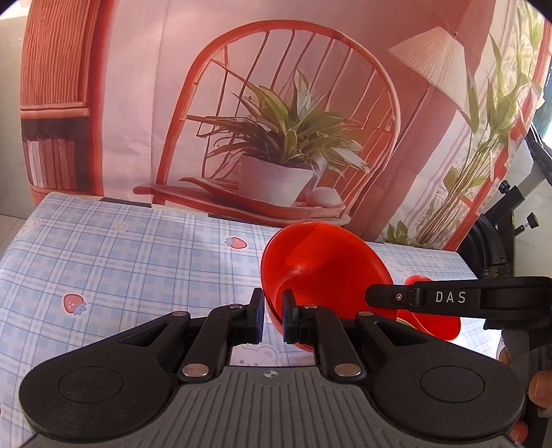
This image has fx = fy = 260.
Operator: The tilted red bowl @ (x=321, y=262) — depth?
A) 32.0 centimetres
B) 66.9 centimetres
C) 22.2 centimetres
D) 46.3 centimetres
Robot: C
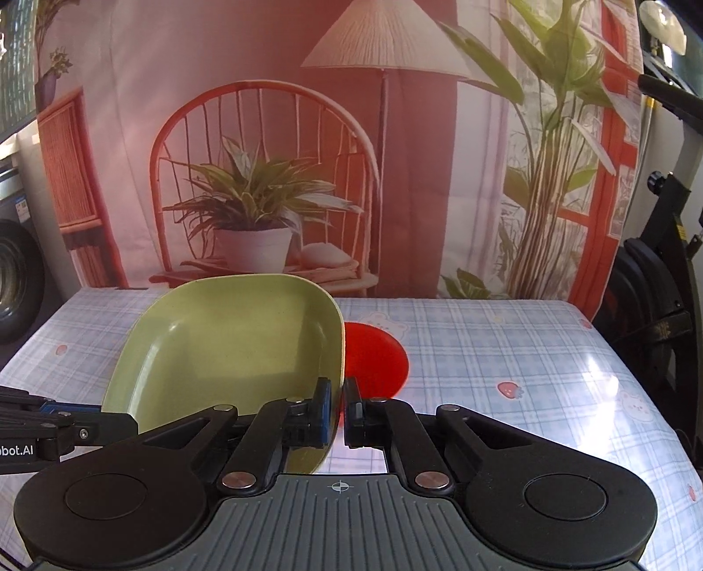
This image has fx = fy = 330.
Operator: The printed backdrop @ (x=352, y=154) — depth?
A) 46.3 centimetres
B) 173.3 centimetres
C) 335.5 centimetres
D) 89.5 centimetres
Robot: A
